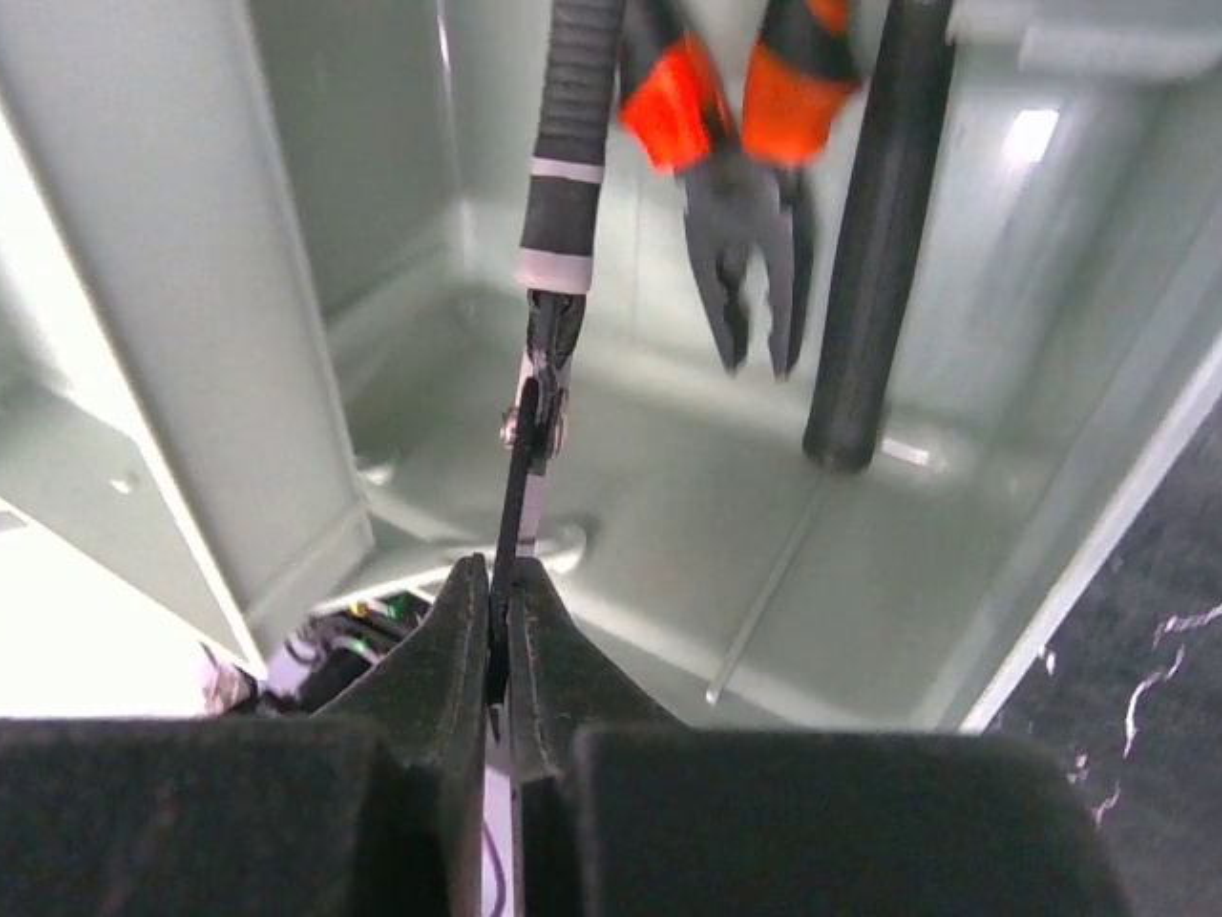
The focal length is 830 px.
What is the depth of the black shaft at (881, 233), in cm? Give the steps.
True size ≈ 1.9 cm
Opposite edges: (840, 225), (921, 241)
Size in the image = √((921 − 840)² + (241 − 225)²) = 83 px
Depth = focal length × true size / size in the image = 830 × 1.9 / 83 = 19.0 cm
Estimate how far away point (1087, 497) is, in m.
0.127
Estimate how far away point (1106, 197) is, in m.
0.179
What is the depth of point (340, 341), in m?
0.267
